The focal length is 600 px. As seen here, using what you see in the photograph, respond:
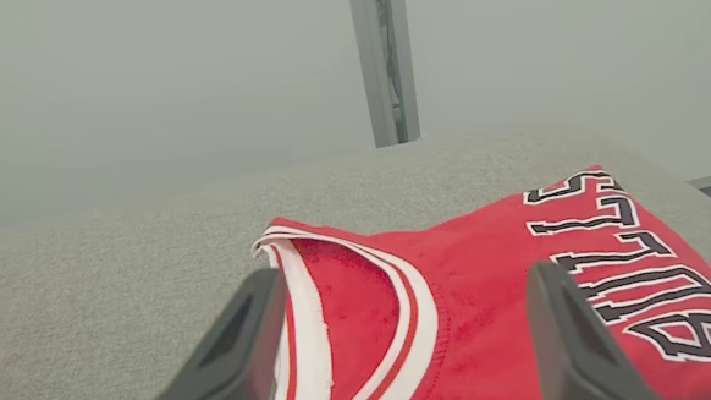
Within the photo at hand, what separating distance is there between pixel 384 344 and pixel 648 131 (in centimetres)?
80.1

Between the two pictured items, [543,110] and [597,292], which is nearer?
[597,292]

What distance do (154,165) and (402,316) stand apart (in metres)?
0.635

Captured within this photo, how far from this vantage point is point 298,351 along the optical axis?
25.6 centimetres

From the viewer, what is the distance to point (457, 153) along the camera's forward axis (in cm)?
48.3

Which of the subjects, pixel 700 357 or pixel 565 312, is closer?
pixel 565 312

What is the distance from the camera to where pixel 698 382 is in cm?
21.5

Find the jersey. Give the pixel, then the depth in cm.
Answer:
(472, 378), 22.3 cm

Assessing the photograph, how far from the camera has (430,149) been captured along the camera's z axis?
0.500 metres

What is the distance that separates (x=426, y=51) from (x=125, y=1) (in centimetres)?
36.8

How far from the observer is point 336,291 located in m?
0.289

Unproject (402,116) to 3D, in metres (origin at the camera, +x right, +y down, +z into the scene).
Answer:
(0.065, -0.114, 0.835)

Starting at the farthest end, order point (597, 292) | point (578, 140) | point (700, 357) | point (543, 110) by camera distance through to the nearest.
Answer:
1. point (543, 110)
2. point (578, 140)
3. point (597, 292)
4. point (700, 357)

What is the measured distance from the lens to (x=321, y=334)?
0.873ft

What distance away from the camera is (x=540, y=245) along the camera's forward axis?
28.7 centimetres

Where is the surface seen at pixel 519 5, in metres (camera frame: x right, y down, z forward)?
(0.216, -0.254, 0.789)

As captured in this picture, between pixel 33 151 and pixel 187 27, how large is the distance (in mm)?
252

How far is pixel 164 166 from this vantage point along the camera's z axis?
81.5 cm
